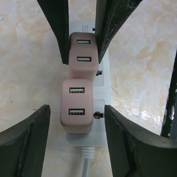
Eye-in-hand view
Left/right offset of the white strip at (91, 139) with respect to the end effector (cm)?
Right 1.4 centimetres
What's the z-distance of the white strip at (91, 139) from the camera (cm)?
15.8 centimetres
